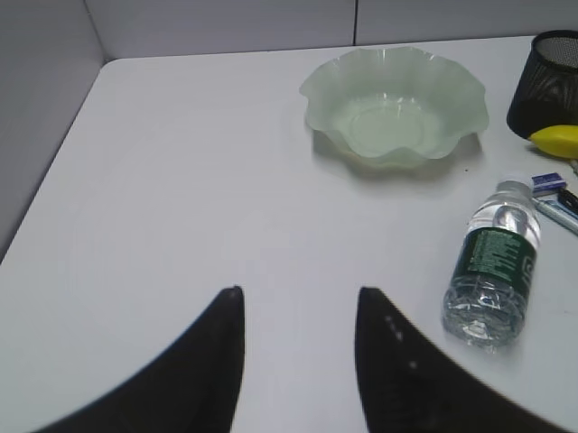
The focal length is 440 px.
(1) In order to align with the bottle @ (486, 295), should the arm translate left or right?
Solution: Right
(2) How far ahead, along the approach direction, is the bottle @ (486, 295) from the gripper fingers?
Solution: 19cm
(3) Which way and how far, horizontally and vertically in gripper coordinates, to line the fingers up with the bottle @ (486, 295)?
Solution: 14cm to the right; 11cm down
